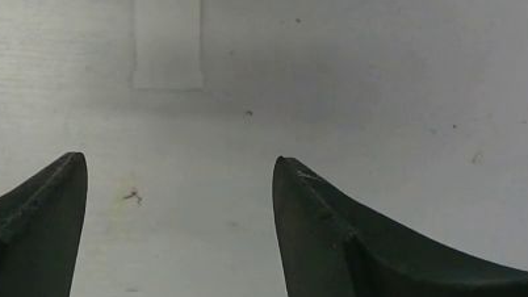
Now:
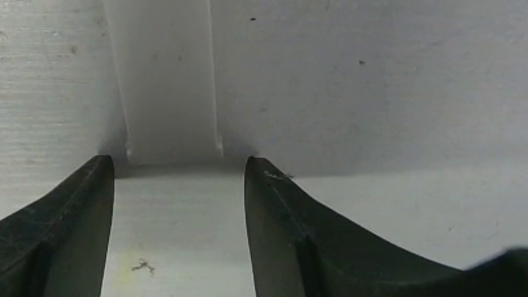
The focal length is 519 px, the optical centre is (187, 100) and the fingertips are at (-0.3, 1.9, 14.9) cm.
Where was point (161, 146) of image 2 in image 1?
[159, 77]
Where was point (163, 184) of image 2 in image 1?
[157, 111]
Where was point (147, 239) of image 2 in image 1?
[139, 168]
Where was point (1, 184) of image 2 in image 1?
[38, 103]
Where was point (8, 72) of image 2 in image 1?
[60, 9]
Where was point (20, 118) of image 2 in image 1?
[62, 46]
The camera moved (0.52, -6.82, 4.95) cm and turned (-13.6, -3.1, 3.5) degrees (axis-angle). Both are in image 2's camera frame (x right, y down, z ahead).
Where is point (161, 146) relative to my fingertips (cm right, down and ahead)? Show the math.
In image 1: (159, 77)
Lens distortion: small
Without the rotation = (159, 77) rotated by (13.6, 3.1, -3.5) degrees = (181, -49)
Disparity in y = -49 − 146 = -195 px
Pixels from centre = -49 − 100 = -149 px
Depth = (focal length × move down − pixels from centre × move ahead) / disparity = (519 × (-6.82) − (-149) × 4.95) / (-195) = (-3539.58 − (-737.55)) / (-195) = -2802.03 / (-195) = 14.4 cm
Right of the camera = (x − centre x) × depth / focal length = (161 − 187) × 14.4 / 519 = -0.7 cm
Down from the camera = (y − centre y) × depth / focal length = (146 − 100) × 14.4 / 519 = 1.3 cm
From the fingertips = (right, down, depth) − fingertips = (-0.7, 1.3, 14.4) − (-0.3, 1.9, 14.9) = (-0.4, -0.6, -0.5) cm
Is that point where the fingertips would close? yes
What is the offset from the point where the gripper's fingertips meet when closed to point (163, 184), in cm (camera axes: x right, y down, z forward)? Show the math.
In image 1: (157, 111)
Lens distortion: small
Without the rotation = (157, 111) rotated by (13.6, 3.1, -3.5) degrees = (182, -13)
Disparity in y = -13 − 184 = -197 px
Pixels from centre = -13 − 100 = -113 px
Depth = (focal length × move down − pixels from centre × move ahead) / disparity = (519 × (-6.82) − (-113) × 4.95) / (-197) = (-3539.58 − (-559.35)) / (-197) = -2980.23 / (-197) = 15.1 cm
Right of the camera = (x − centre x) × depth / focal length = (163 − 187) × 15.1 / 519 = -0.7 cm
Down from the camera = (y − centre y) × depth / focal length = (184 − 100) × 15.1 / 519 = 2.4 cm
From the fingertips = (right, down, depth) − fingertips = (-0.7, 2.4, 15.1) − (-0.3, 1.9, 14.9) = (-0.4, 0.5, 0.2) cm
Is that point where the fingertips would close? yes
